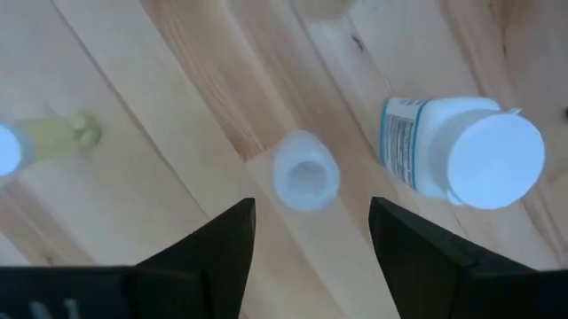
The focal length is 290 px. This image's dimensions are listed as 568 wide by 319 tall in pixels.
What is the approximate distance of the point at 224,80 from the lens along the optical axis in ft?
0.60

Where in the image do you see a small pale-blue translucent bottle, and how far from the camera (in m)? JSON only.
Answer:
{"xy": [304, 173], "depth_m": 0.136}

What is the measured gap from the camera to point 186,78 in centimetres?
18.2

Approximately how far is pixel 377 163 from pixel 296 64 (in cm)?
8.6

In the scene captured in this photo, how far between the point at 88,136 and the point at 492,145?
22.1 centimetres

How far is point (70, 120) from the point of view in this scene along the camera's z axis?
0.594 feet

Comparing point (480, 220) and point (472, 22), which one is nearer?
point (472, 22)

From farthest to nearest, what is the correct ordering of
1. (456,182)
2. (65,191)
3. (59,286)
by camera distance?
(65,191), (456,182), (59,286)

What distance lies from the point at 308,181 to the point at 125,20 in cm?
14.9

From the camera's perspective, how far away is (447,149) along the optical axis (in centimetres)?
11.4

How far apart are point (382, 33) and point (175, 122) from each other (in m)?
0.14

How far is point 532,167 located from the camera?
0.368 ft

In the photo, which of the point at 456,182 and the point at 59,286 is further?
the point at 456,182

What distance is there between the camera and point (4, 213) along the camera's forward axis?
20.2 centimetres

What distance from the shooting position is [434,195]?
0.14 metres

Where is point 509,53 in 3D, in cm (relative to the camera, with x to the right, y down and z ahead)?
(14.2, -7.0, 18.2)

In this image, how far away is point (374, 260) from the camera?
0.22 meters

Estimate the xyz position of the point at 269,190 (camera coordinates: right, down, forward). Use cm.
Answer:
(-1.3, 1.9, 20.2)
